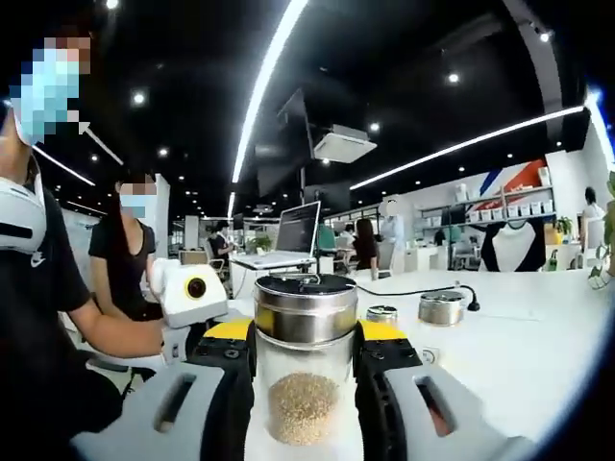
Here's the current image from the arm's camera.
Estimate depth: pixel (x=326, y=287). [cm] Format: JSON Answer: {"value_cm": 9.5}
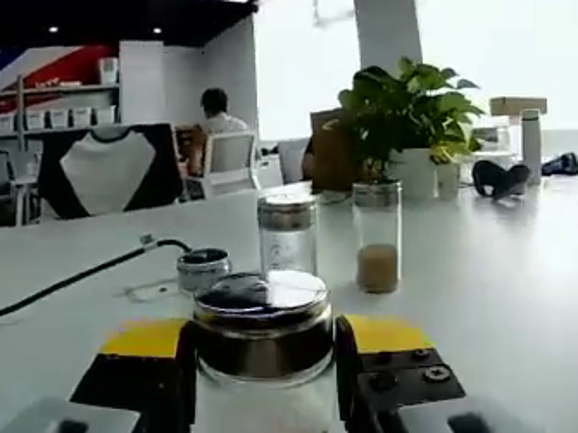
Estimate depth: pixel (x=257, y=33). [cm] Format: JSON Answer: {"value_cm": 433.1}
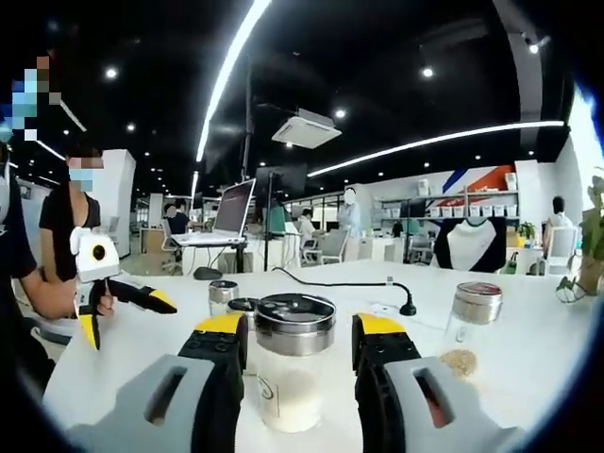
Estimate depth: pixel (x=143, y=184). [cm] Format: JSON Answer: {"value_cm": 489.7}
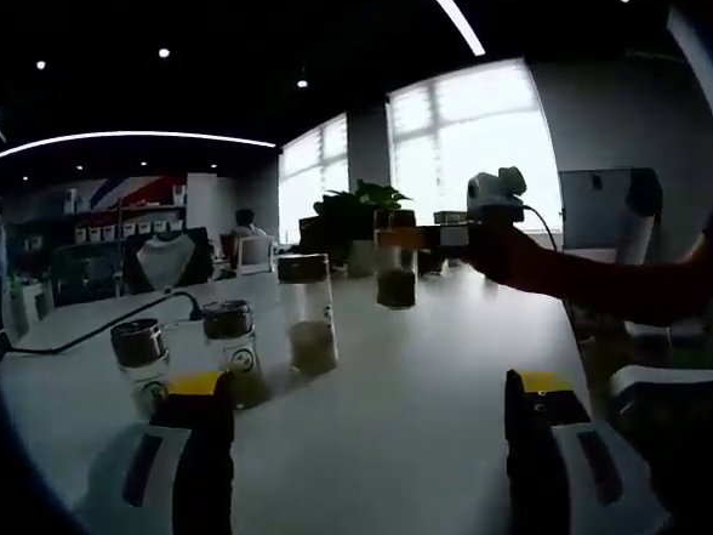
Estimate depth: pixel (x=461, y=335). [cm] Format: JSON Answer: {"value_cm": 31.5}
